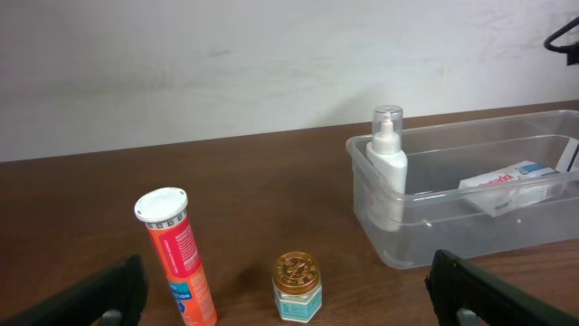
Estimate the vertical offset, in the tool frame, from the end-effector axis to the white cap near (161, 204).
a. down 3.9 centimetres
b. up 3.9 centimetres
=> a. down 3.9 centimetres
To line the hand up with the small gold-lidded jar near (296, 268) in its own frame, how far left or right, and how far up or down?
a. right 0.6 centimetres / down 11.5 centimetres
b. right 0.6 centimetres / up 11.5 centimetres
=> a. right 0.6 centimetres / down 11.5 centimetres
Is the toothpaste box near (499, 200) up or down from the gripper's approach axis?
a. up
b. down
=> b. down
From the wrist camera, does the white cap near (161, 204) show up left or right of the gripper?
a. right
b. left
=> b. left
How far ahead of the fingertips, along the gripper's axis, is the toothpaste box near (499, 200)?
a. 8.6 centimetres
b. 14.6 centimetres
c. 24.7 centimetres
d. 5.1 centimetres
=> b. 14.6 centimetres
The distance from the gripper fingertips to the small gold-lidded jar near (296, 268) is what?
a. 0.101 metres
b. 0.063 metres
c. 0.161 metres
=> c. 0.161 metres
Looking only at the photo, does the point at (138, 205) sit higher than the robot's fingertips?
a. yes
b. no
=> a. yes
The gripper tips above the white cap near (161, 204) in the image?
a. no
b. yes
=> a. no
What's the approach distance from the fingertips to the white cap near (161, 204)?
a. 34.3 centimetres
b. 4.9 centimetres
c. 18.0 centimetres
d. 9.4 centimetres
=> d. 9.4 centimetres
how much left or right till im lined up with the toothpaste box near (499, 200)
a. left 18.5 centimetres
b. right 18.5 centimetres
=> b. right 18.5 centimetres
